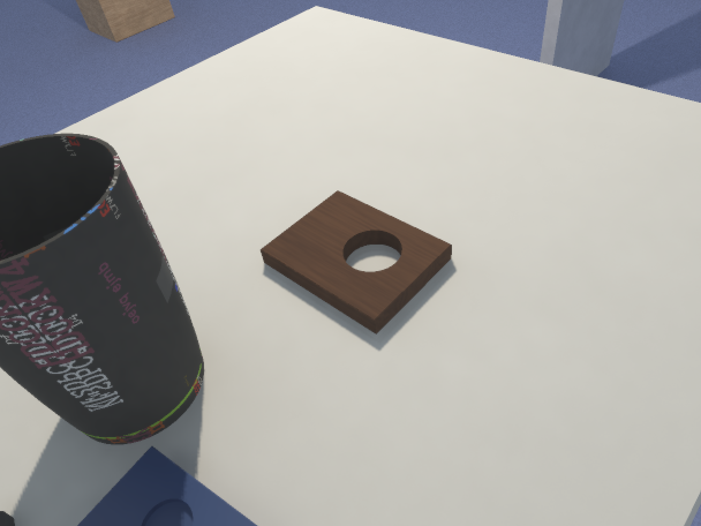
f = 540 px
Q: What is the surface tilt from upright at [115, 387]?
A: 4°
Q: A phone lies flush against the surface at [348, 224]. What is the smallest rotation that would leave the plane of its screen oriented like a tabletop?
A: 0°
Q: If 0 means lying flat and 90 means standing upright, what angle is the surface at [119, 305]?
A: 89°
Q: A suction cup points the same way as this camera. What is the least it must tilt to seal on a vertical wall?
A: 45°
